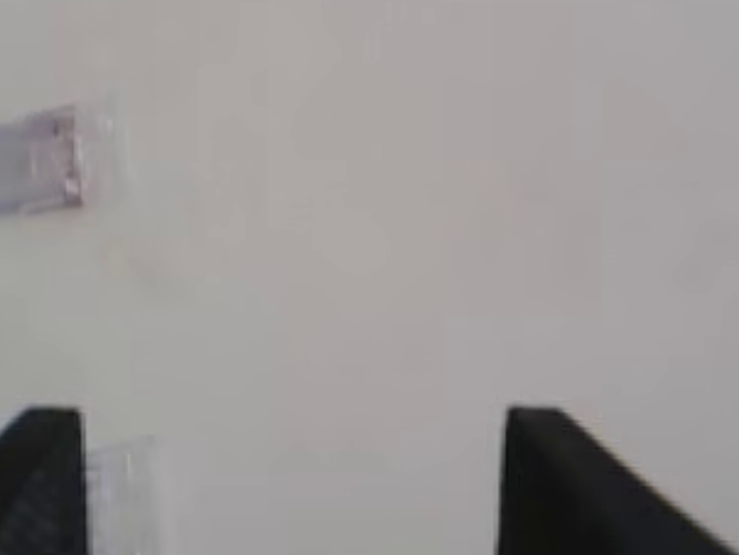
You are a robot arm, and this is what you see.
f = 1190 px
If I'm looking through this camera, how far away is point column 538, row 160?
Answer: About 15.4 inches.
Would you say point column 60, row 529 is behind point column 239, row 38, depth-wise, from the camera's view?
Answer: no
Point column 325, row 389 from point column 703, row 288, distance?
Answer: Close to 4.6 inches.
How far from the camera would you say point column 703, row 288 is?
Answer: Somewhere near 14.4 inches.
